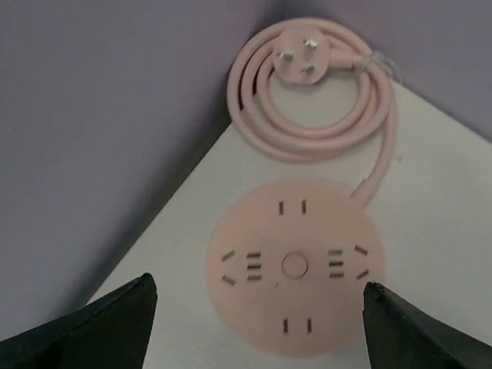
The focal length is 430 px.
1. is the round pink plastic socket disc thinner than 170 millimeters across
yes
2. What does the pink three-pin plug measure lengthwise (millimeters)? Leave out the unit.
51
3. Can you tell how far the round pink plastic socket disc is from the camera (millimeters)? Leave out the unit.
246
